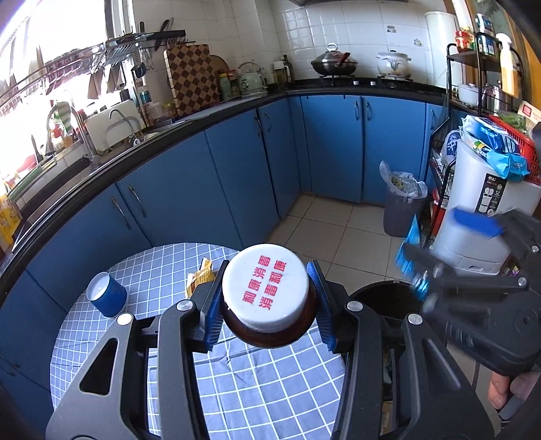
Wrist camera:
(1) Guess how far the white-capped jar at (265,291) is from the lens. Measure in inches. Answer in JSON.
Solution: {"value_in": 2.6}
(2) Tell me the distance from the camera to the surface at (194,259). Measure in inches. Answer in JSON.
Solution: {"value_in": 14.8}
(3) Find the distance between the surface at (320,63) and the camera. Measure in inches. Answer in JSON.
Solution: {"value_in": 42.3}
(4) I'd like the distance from the camera to the surface at (376,201). Measure in inches. Answer in JSON.
Solution: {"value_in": 50.6}
(5) I'm trying to tell which is farther from the camera, the surface at (275,128) or the surface at (275,344). Answer in JSON.
Solution: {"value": "surface at (275,128)"}
(6) the depth at the surface at (387,79)? Measure in inches. Answer in JSON.
Solution: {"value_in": 37.7}
(7) For this image, determine the depth of the surface at (284,119). Measure in inches. Answer in JSON.
Solution: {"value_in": 45.3}
(8) How far does the white-capped jar at (265,291) sit from the surface at (320,63)? Measure in inches. Answer in JSON.
Solution: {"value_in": 58.5}
